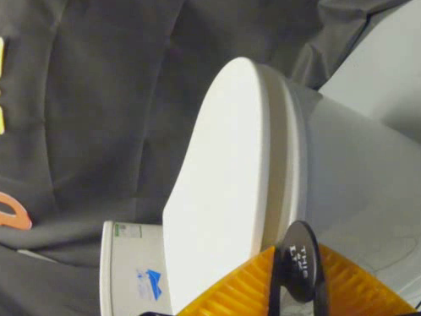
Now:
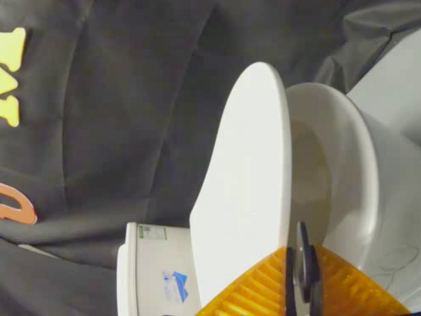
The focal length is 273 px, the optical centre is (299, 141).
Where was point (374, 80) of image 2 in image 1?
[354, 66]
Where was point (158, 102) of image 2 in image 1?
[135, 101]
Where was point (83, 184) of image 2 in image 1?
[71, 187]
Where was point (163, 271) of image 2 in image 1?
[137, 269]
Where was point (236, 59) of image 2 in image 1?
[209, 52]
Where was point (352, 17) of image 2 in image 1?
[326, 1]
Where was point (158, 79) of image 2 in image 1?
[133, 78]
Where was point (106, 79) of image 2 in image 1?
[83, 81]
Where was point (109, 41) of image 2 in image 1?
[83, 44]
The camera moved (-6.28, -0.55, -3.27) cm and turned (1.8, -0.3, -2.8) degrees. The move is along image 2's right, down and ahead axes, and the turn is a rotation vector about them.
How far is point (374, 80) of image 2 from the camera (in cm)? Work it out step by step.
In image 1: (354, 66)
Lens distortion: too large to triangulate
Depth ≈ 86.7 cm
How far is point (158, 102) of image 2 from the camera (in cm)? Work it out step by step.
In image 1: (135, 101)
Lens distortion: too large to triangulate
Depth ≈ 86.2 cm
